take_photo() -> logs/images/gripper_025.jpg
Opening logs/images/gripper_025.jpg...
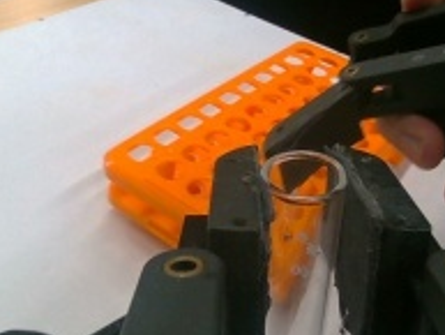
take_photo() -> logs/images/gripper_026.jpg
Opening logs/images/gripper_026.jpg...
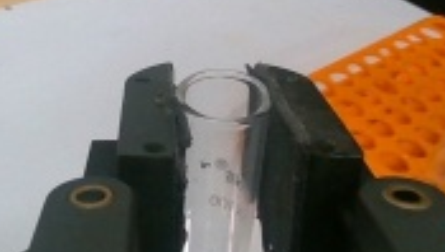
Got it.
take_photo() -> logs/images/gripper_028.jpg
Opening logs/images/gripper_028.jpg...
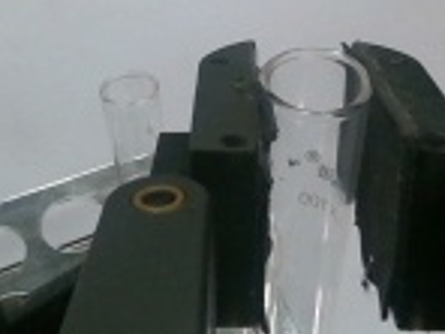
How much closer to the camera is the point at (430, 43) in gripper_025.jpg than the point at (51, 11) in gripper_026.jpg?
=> 29 cm.
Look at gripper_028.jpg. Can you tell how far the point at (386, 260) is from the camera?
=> 9 cm.
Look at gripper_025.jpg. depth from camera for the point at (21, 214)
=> 31 cm.
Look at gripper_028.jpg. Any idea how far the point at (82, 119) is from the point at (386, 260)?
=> 25 cm.
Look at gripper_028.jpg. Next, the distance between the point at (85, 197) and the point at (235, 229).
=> 11 cm.
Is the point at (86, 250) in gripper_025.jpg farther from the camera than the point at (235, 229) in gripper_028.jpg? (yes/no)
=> Yes.
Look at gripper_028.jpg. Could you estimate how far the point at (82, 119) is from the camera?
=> 32 cm.
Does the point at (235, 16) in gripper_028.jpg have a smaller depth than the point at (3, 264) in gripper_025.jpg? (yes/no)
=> No.
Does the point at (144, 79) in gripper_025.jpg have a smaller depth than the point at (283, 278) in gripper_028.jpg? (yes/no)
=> No.
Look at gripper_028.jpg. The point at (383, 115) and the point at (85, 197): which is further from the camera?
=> The point at (85, 197).
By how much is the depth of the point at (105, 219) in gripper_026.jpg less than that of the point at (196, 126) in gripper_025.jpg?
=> 28 cm.
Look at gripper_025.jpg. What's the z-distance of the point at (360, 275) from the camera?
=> 8 cm.
